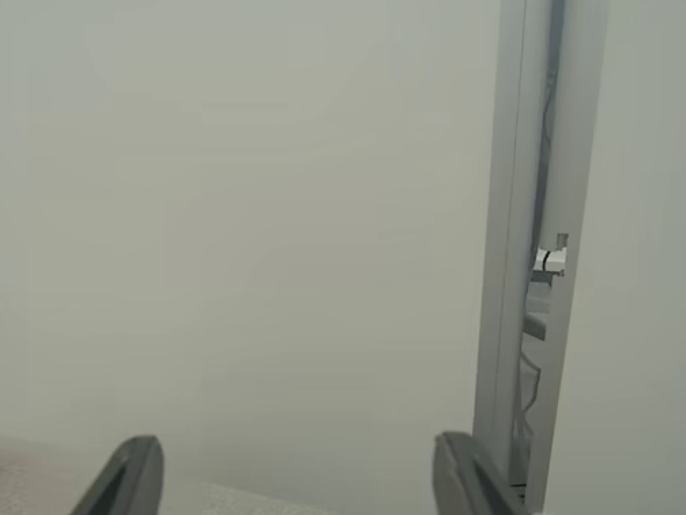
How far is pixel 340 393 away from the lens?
0.665 metres

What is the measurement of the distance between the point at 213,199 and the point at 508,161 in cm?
29.2

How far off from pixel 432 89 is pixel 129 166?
1.107 ft

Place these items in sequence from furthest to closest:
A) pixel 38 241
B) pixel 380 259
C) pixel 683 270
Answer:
pixel 38 241
pixel 380 259
pixel 683 270

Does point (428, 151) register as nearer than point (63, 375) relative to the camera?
Yes

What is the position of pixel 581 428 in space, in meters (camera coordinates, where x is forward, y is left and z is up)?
(0.578, -0.206, -0.147)

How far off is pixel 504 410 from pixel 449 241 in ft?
0.523

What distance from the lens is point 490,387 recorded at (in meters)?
0.605

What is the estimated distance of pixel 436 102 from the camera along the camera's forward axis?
591 mm

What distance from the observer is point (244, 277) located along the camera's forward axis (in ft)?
2.280

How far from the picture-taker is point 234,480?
2.430ft

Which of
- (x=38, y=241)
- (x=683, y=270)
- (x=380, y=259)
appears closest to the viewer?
(x=683, y=270)

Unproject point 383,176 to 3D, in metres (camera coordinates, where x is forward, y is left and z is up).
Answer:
(0.617, -0.033, 0.068)

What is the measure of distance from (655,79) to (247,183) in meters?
0.353

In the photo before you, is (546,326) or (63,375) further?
(63,375)

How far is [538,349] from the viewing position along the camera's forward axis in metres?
0.591

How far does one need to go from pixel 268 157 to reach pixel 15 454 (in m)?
0.352

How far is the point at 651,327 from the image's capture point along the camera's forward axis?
1.790 ft

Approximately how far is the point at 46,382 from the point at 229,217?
0.388 m

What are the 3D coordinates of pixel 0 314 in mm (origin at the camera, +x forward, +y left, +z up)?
(879, 464, -73)

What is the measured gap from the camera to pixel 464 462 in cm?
9.5

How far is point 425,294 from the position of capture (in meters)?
0.616

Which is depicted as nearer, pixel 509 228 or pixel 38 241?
pixel 509 228
